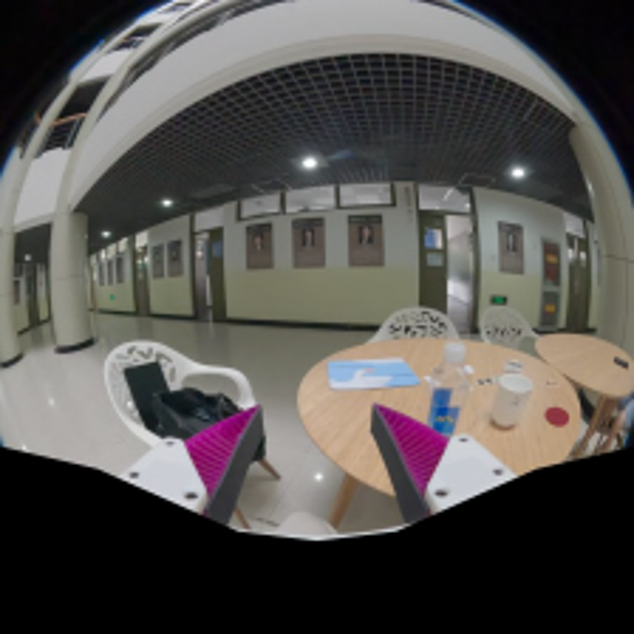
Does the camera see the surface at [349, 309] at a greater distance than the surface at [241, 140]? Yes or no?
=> Yes.
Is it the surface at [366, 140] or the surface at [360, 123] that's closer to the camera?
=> The surface at [360, 123].
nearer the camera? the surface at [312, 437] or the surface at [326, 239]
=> The surface at [312, 437].
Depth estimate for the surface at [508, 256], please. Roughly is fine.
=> 3.3 metres.
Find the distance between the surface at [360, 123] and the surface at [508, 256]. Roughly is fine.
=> 3.4 metres.
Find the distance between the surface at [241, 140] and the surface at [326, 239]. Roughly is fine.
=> 2.4 metres.
